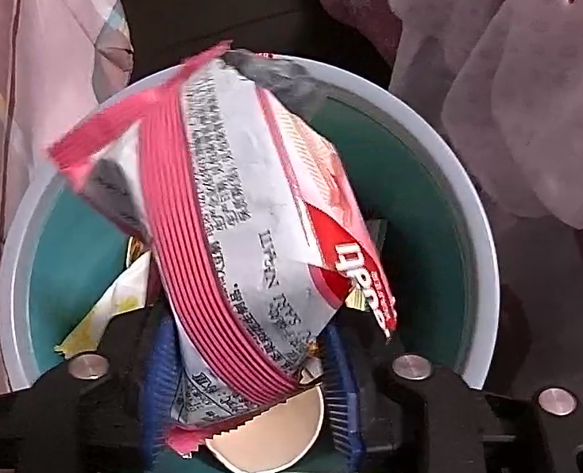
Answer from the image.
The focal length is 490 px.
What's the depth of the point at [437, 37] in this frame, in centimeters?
28.8 cm
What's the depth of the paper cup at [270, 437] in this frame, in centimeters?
27.1 cm
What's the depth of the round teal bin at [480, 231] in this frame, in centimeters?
20.5 cm
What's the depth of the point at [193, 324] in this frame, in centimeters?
9.6 cm
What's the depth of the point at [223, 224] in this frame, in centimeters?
9.7 cm
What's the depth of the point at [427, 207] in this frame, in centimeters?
23.8 cm
